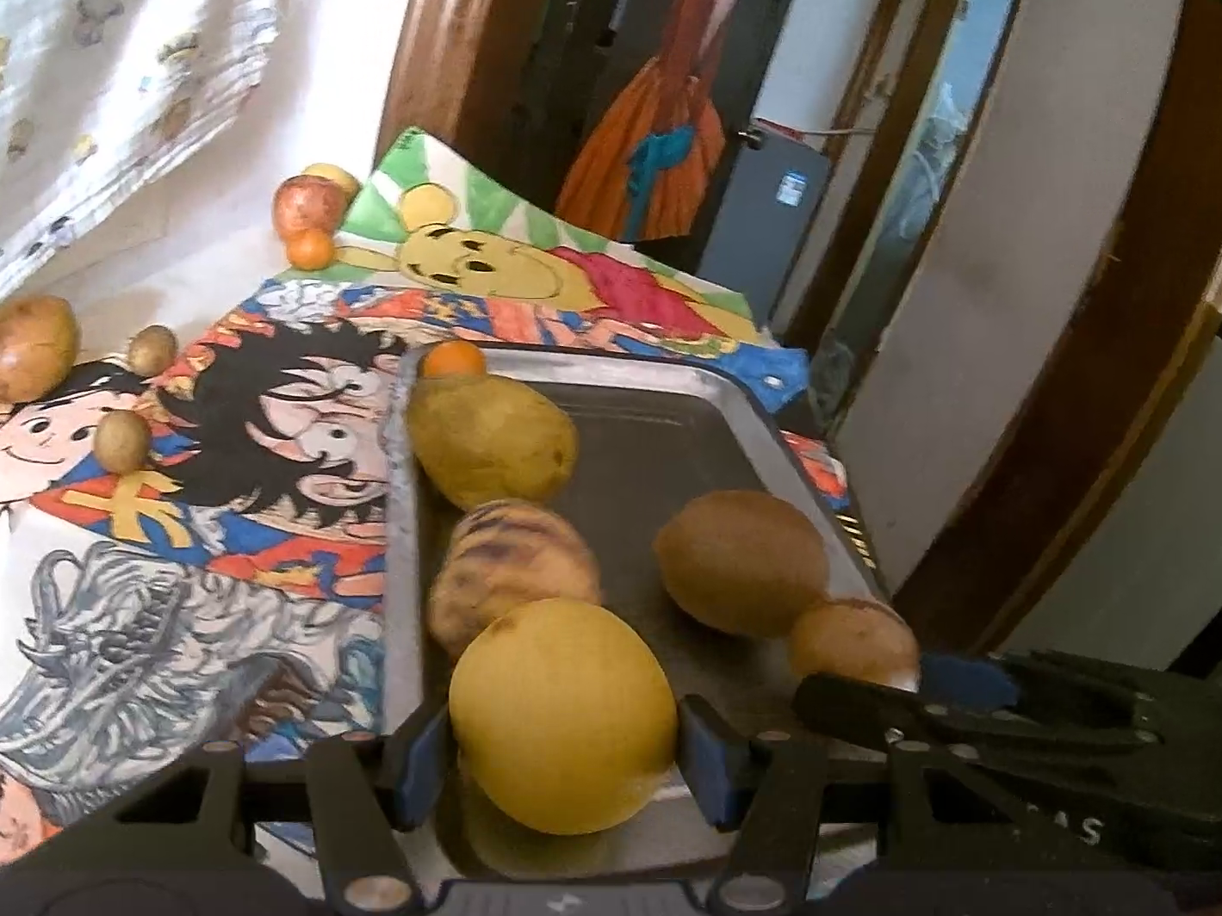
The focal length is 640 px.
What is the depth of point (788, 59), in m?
1.661
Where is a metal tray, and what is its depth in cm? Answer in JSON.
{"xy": [667, 430], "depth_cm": 33.5}
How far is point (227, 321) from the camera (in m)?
0.324
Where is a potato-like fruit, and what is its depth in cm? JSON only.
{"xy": [743, 559], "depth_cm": 21.1}
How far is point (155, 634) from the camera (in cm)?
17.0
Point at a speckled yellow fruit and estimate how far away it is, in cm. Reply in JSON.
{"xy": [561, 707], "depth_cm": 12.8}
